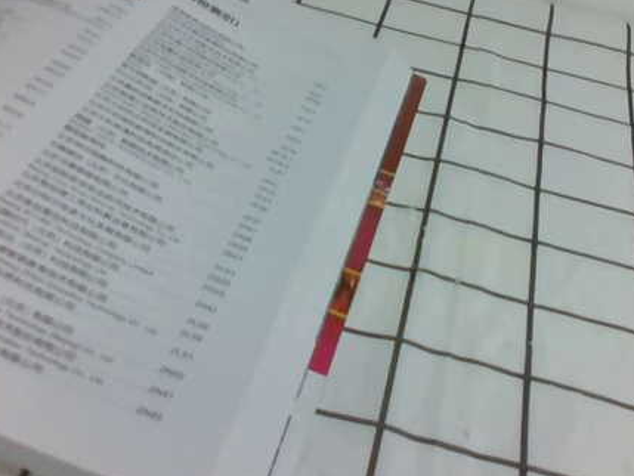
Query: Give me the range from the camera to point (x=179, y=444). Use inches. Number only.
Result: 10.0
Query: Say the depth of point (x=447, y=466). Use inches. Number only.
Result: 11.1
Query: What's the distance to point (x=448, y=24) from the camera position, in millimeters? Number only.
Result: 524
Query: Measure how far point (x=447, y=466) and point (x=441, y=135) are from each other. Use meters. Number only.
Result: 0.195
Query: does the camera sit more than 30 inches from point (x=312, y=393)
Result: no
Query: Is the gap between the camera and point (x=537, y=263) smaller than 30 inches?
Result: yes
